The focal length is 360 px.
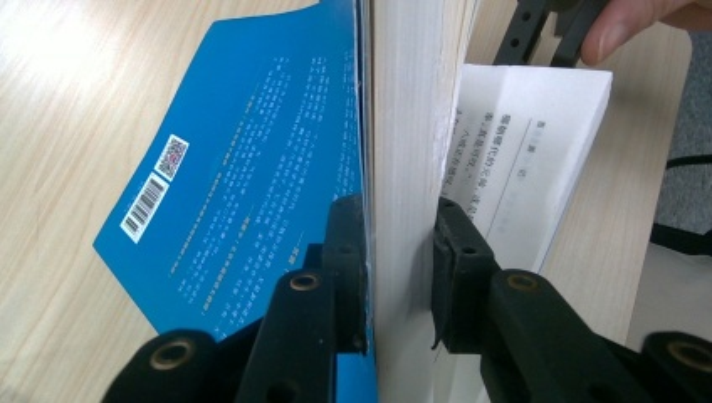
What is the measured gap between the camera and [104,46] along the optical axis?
30.0 cm

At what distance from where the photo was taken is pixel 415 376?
98 millimetres

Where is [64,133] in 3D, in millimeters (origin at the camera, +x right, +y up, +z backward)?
(-229, 53, -284)

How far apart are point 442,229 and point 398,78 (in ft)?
0.125

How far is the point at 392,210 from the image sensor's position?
0.268 ft

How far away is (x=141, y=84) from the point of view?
289 mm

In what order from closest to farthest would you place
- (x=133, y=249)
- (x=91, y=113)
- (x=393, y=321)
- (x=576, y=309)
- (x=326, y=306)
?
(x=326, y=306) < (x=393, y=321) < (x=576, y=309) < (x=133, y=249) < (x=91, y=113)

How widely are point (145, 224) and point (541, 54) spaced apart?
0.317m

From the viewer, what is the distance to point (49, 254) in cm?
26.3

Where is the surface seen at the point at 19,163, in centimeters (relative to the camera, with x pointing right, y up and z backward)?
(-26.1, 2.9, -28.1)

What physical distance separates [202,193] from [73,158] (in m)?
0.122

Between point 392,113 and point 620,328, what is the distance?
0.242 metres

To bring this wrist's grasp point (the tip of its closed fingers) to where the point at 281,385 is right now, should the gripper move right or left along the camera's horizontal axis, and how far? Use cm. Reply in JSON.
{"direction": "left", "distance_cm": 2.0}

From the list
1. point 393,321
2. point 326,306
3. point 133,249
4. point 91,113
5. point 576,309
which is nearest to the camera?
point 326,306

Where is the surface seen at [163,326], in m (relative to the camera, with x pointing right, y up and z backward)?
(-0.125, -0.082, -0.236)

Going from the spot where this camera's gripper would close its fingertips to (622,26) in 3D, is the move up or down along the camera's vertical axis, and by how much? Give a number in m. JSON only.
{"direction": "up", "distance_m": 0.071}

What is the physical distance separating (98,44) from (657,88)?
43.8 cm

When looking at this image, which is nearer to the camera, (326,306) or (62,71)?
(326,306)

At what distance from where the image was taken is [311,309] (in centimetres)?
6.3

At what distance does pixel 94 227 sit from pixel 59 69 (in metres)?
0.142

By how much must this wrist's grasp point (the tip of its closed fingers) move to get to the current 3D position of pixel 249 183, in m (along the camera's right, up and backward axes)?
(-0.075, 0.017, -0.111)

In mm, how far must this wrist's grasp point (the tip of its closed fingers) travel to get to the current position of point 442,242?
29

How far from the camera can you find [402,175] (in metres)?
0.079

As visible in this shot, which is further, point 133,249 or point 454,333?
point 133,249

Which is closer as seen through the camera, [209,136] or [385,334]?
[385,334]

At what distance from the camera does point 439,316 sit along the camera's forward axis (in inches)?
3.33

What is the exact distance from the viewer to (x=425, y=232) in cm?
8.6
